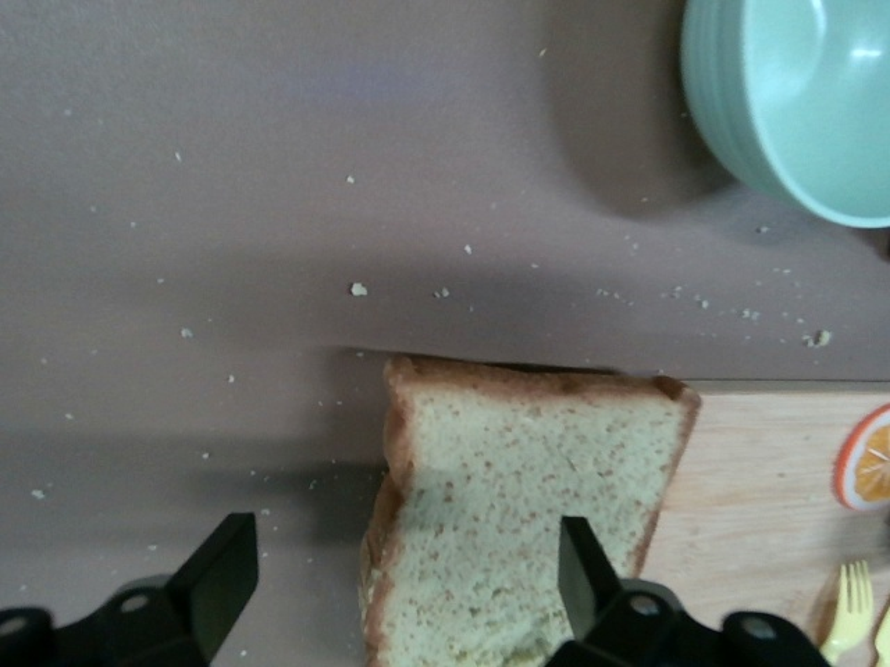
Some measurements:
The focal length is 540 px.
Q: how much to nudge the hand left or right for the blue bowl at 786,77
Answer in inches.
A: Right: 5 inches.
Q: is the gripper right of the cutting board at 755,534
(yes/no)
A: No.
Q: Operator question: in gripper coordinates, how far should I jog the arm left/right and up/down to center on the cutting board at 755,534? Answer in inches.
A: Right: 6 inches and down: 2 inches.
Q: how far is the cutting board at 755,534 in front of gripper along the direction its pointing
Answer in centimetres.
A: 8 centimetres.
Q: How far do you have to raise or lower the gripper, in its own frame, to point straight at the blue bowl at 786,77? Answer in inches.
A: Up: 6 inches.
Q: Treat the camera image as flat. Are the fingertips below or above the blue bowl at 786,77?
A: Below.
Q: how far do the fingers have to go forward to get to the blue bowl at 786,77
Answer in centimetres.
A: 4 centimetres.
